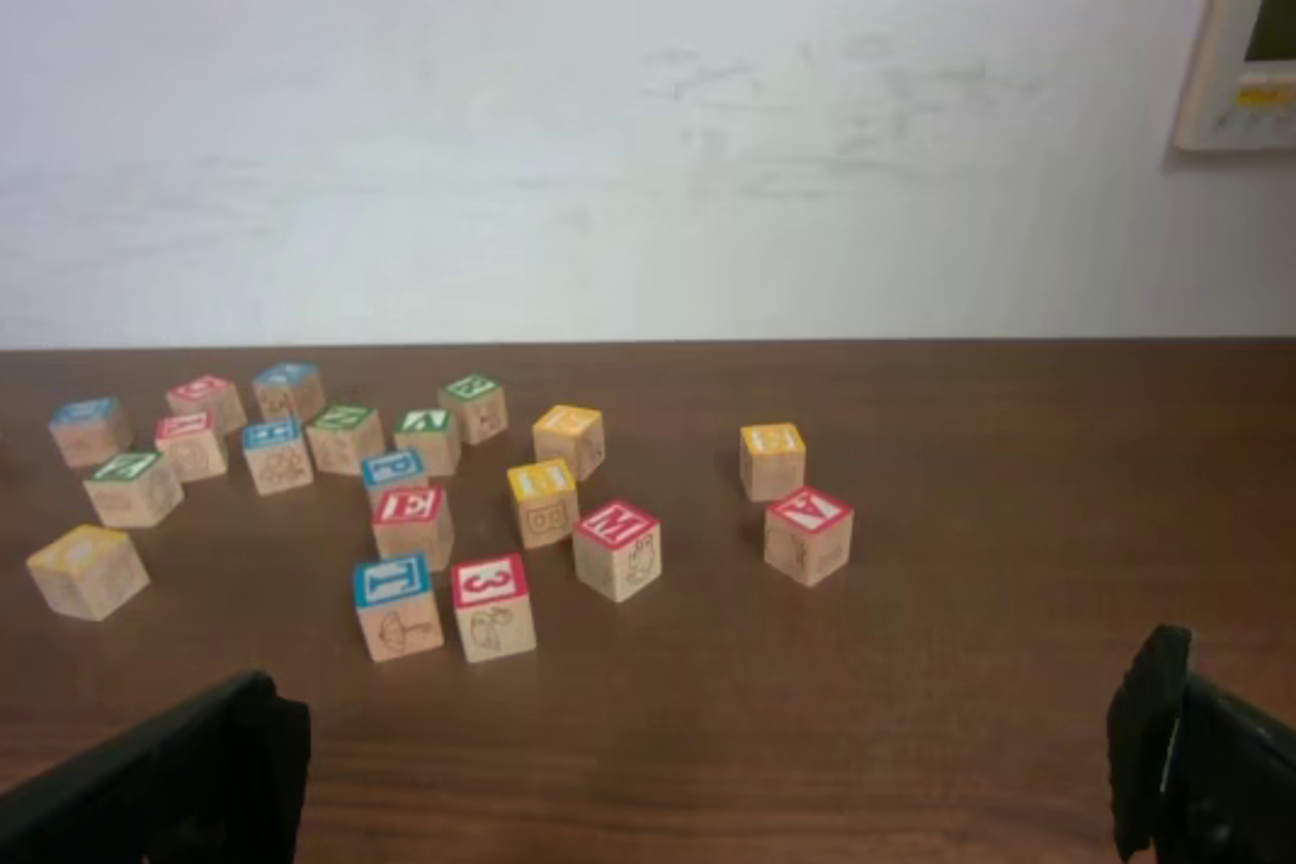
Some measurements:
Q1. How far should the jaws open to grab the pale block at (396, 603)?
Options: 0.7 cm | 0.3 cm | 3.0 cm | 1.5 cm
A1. 3.0 cm

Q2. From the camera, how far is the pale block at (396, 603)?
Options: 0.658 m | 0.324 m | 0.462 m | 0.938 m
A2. 0.324 m

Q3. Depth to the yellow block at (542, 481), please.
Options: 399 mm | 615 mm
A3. 399 mm

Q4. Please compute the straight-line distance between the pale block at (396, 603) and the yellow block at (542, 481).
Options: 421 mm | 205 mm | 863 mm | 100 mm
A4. 100 mm

